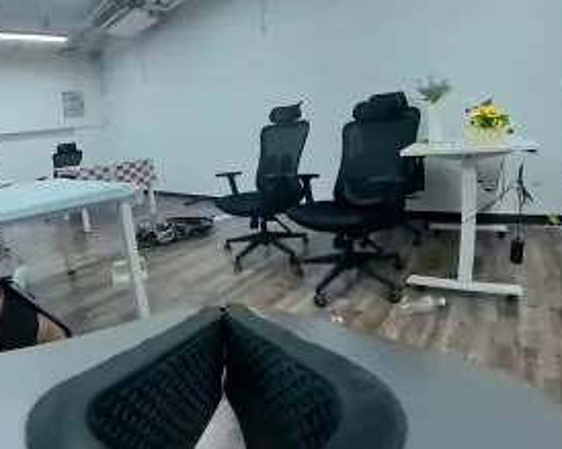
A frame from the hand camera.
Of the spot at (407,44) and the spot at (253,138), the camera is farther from the spot at (253,138).
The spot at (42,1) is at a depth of 2.88 m.
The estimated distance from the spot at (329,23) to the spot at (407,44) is 0.78 m.
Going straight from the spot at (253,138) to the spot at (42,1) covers 3.81 m.
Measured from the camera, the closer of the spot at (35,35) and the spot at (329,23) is the spot at (329,23).
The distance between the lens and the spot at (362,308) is 1.58 m.
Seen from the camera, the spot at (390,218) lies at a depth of 1.62 m.
